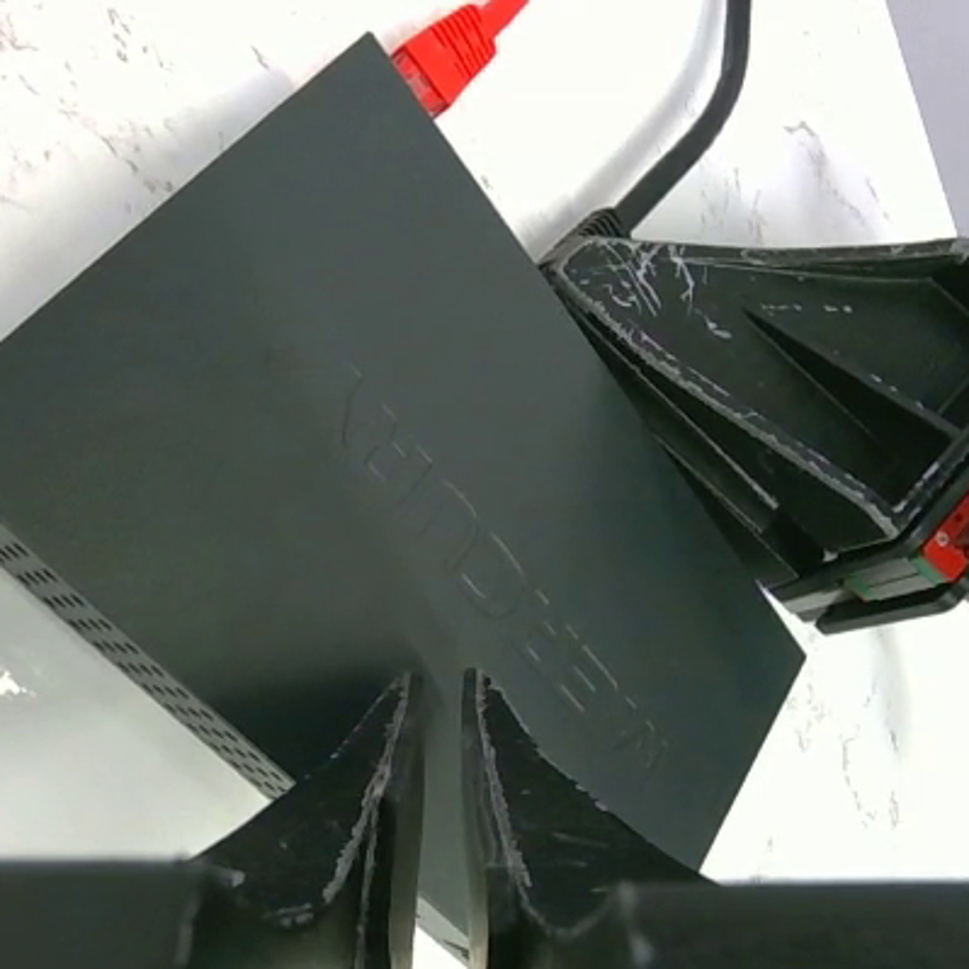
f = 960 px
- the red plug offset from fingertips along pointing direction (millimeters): 109
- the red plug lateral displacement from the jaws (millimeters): 2 right
